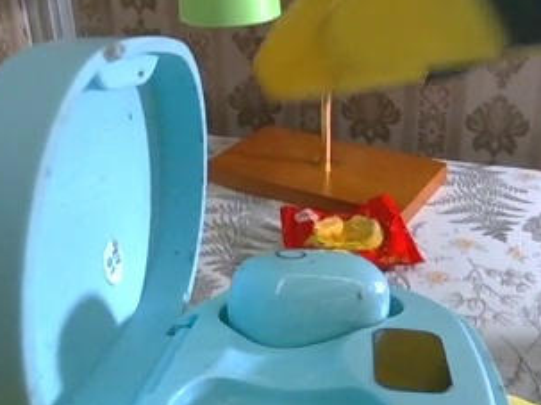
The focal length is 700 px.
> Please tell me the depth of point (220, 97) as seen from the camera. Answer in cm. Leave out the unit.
84.6
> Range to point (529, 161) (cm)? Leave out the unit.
74.8
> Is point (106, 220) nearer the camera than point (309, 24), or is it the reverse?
point (106, 220)
